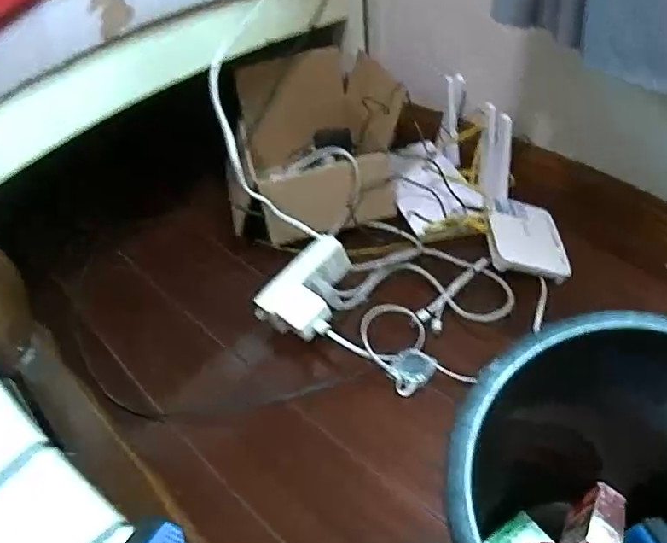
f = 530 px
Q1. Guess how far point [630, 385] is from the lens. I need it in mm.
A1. 331

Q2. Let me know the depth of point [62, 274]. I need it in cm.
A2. 84.6

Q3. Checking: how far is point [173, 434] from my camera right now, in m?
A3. 0.574

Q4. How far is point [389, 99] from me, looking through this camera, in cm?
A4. 76.5

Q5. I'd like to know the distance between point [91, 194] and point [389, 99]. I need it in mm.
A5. 673

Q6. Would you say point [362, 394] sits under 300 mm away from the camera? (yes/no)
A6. No.

